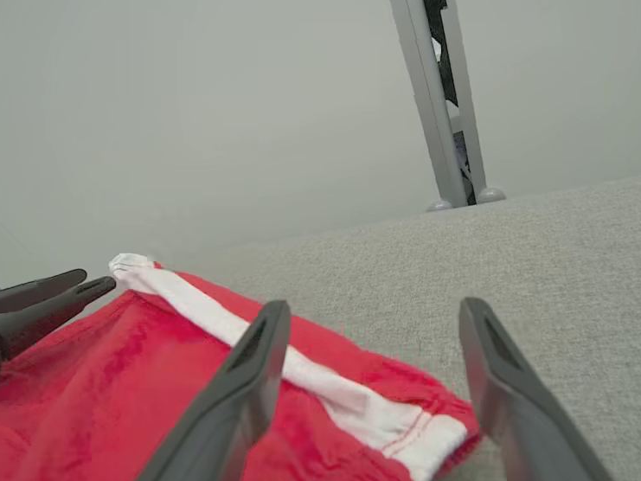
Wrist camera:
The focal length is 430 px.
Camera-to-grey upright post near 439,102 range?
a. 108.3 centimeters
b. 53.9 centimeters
b
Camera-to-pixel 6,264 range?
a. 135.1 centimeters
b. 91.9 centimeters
b
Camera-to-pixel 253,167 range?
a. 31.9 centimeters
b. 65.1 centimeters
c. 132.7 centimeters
b
